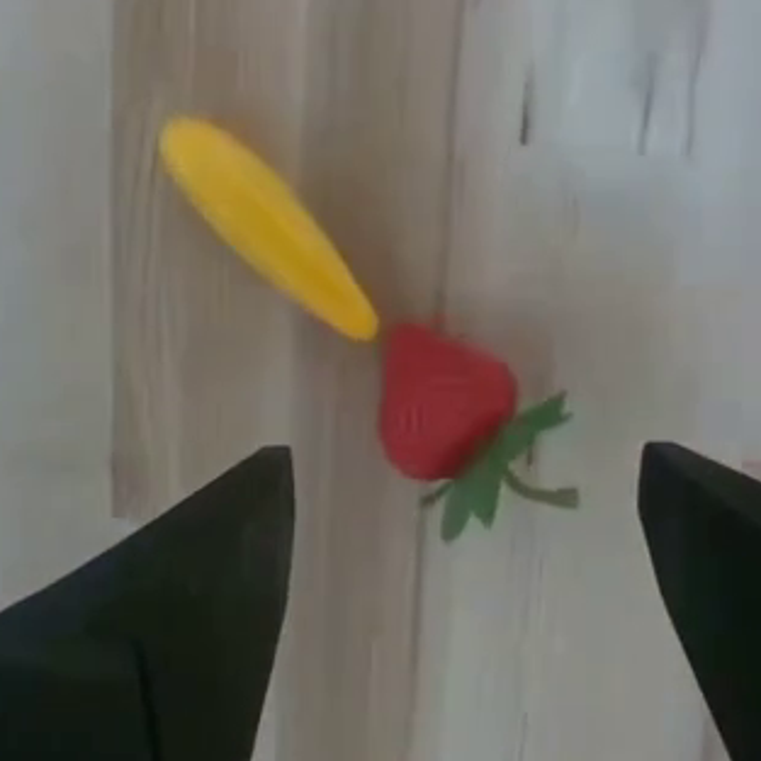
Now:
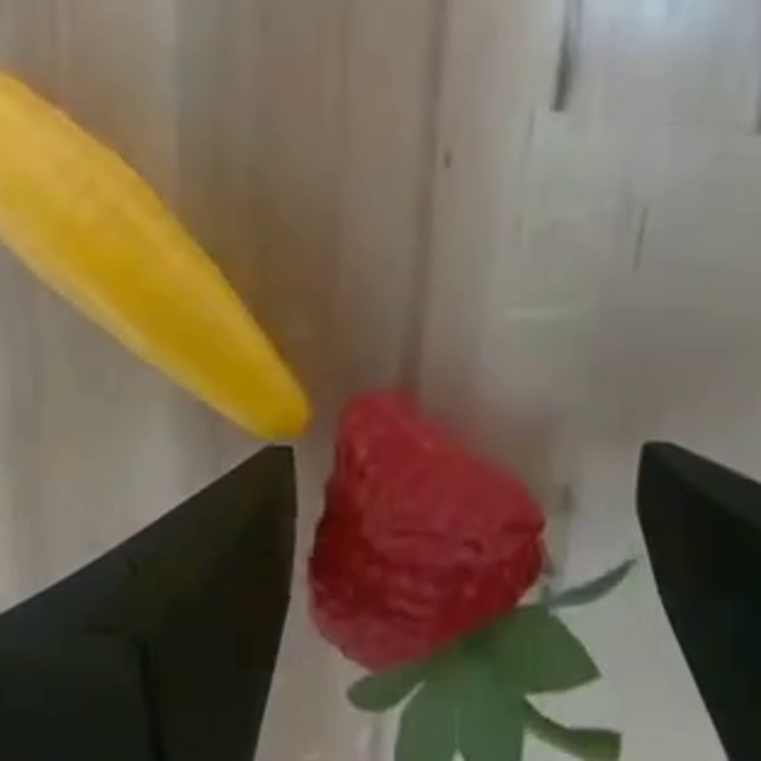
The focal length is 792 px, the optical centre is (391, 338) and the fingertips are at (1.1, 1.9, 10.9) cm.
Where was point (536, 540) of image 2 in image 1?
[514, 398]
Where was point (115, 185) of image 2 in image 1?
[276, 188]
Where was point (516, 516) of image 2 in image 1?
[503, 386]
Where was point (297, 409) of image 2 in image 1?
[373, 325]
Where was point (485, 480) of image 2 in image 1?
[483, 366]
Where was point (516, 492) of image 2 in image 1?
[503, 371]
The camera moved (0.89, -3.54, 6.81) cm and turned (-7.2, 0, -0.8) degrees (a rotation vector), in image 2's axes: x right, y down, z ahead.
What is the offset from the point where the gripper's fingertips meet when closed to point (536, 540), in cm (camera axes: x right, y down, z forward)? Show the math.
In image 1: (514, 398)
Lens distortion: small
Corrected for the turn = (514, 398) rotated by (7.2, 0, 0.8) degrees = (514, 300)
Parallax in y = 300 - 540 = -240 px
Pixels from centre = 300 - 338 = -38 px
Depth = (focal length * move down - pixels from centre * move ahead) / parallax = (792 * (-3.54) - (-38) * 6.81) / (-240) = (-2803.68 - (-258.78)) / (-240) = -2544.9 / (-240) = 10.6 cm
Right of the camera = (x - centre x) * depth / focal length = (536 - 391) * 10.6 / 792 = 1.9 cm
Down from the camera = (y - centre y) * depth / focal length = (540 - 338) * 10.6 / 792 = 2.7 cm
Offset = (right, down, depth) - fingertips = (1.9, 2.7, 10.6) - (1.1, 1.9, 10.9) = (0.8, 0.8, -0.3) cm
Between the fingers? yes
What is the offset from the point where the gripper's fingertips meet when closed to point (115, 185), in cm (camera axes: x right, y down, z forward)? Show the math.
In image 1: (276, 188)
Lens distortion: small
Corrected for the turn = (276, 188) rotated by (7.2, 0, 0.8) degrees = (275, 80)
Parallax in x = 275 - 115 = 160 px
Pixels from centre = 275 - 391 = -116 px
Depth = (focal length * move right - pixels from centre * move ahead) / parallax = (792 * 0.89 - (-116) * 6.81) / 160 = (704.88 - (-789.96)) / 160 = 1494.84 / 160 = 9.3 cm
Right of the camera = (x - centre x) * depth / focal length = (115 - 391) * 9.3 / 792 = -3.2 cm
Down from the camera = (y - centre y) * depth / focal length = (185 - 338) * 9.3 / 792 = -1.8 cm
Offset = (right, down, depth) - fingertips = (-3.2, -1.8, 9.3) - (1.1, 1.9, 10.9) = (-4.3, -3.7, -1.6) cm
Between the fingers? no
